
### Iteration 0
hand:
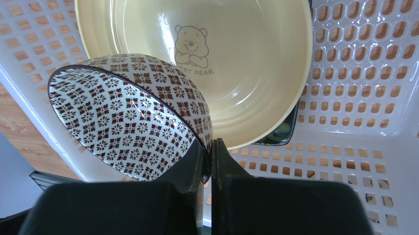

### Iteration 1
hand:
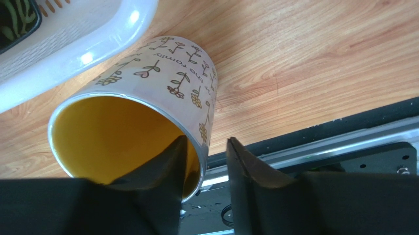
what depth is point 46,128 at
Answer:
276 mm
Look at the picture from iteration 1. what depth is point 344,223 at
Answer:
30 mm
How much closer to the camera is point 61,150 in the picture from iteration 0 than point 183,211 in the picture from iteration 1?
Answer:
120 mm
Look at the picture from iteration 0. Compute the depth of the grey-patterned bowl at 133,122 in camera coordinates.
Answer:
173 mm
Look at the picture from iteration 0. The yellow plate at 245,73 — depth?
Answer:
203 mm
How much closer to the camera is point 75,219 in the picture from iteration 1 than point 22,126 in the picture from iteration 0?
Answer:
438 mm
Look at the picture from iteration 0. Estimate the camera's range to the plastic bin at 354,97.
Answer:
180 mm
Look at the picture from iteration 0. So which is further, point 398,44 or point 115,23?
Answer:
point 115,23
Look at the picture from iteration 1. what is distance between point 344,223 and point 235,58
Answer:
183 mm
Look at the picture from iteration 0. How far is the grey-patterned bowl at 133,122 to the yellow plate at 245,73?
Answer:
113 mm
